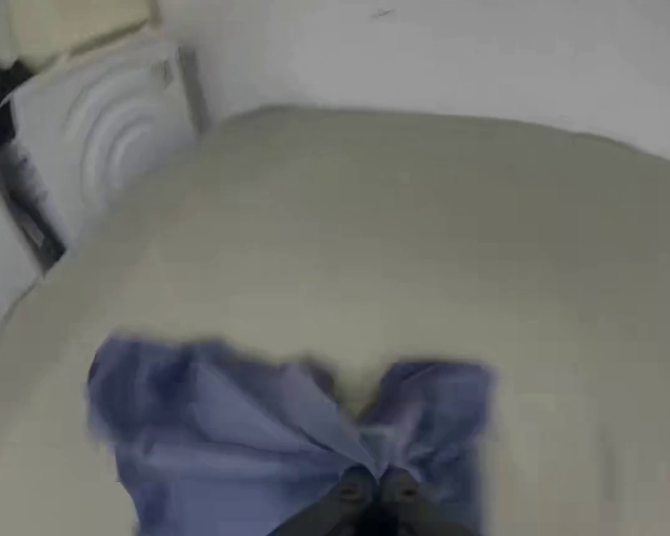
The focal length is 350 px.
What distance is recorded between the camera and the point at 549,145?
672mm

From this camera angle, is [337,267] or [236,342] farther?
[337,267]

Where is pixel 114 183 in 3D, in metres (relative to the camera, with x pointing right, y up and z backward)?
(-0.558, 0.229, -0.781)

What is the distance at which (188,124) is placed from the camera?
3.317 ft

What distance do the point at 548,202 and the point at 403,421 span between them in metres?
0.425

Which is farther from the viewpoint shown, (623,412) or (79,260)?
(79,260)

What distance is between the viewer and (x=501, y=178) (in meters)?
0.534

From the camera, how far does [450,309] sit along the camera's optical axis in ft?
1.083

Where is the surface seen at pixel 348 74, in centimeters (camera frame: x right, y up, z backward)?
(2.5, 55.7, -93.0)

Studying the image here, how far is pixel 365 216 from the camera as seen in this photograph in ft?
1.552

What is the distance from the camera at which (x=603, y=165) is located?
1.934ft

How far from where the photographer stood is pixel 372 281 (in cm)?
37.3

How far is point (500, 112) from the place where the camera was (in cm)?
84.6

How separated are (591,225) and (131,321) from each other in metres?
0.624

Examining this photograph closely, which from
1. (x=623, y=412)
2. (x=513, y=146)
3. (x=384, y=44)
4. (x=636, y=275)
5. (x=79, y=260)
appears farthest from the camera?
(x=384, y=44)

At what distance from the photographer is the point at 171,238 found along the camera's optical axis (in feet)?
1.666

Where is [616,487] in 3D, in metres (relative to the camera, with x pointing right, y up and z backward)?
(0.214, -0.162, -0.172)

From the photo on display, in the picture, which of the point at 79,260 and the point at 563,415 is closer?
the point at 563,415

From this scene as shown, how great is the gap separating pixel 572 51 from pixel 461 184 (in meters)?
0.609

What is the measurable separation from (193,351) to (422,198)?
0.365 metres

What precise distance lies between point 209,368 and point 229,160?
1.736ft

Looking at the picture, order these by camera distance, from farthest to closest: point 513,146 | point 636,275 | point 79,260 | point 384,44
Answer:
point 384,44 → point 513,146 → point 79,260 → point 636,275

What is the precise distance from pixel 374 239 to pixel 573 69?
2.594ft
